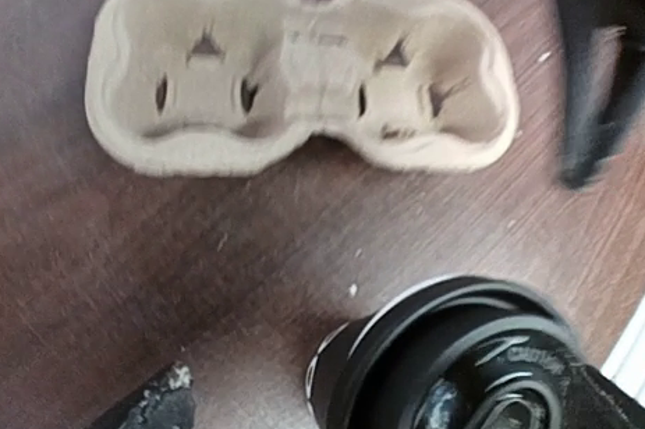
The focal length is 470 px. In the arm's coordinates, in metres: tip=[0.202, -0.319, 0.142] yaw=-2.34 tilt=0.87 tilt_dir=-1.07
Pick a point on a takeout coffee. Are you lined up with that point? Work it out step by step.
Takeout coffee: pixel (468, 407)
Going straight down, the gripper lands at: (353, 387)
Gap right in the picture ≈ 0.027 m
Gap up in the picture ≈ -0.005 m
Picture right, in the arm's axes = (cos(yaw), sin(yaw)) = (cos(-2.34), sin(-2.34)) = (-0.696, -0.718)
Picture up, in the arm's axes = (-sin(yaw), cos(yaw)) = (0.718, -0.696)
Move = gap right × picture right + gap up × picture up = 0.027 × (-0.696, -0.718) + (-0.005) × (0.718, -0.696) = (-0.022, -0.016) m
New position = tip + move = (0.202, -0.319) + (-0.022, -0.016) = (0.180, -0.335) m
Distance to move = √((-0.022)² + (-0.016)²) = 0.027 m
Lined up (within 0.02 m)? 0.027 ≥ 0.02, so no
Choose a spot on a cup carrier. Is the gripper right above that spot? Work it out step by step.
Cup carrier: pixel (301, 71)
Going straight down, the gripper lands at: (353, 387)
Gap right in the picture ≈ -0.010 m
Gap up in the picture ≈ 0.128 m
Picture right, in the arm's axes = (cos(yaw), sin(yaw)) = (cos(-2.34), sin(-2.34)) = (-0.696, -0.718)
Picture up, in the arm's axes = (-sin(yaw), cos(yaw)) = (0.718, -0.696)
Move = gap right × picture right + gap up × picture up = -0.010 × (-0.696, -0.718) + 0.128 × (0.718, -0.696) = (0.099, -0.082) m
New position = tip + move = (0.202, -0.319) + (0.099, -0.082) = (0.301, -0.401) m
Distance to move = √(0.099² + (-0.082)²) = 0.129 m
Lined up (within 0.02 m)? 0.129 ≥ 0.02, so no
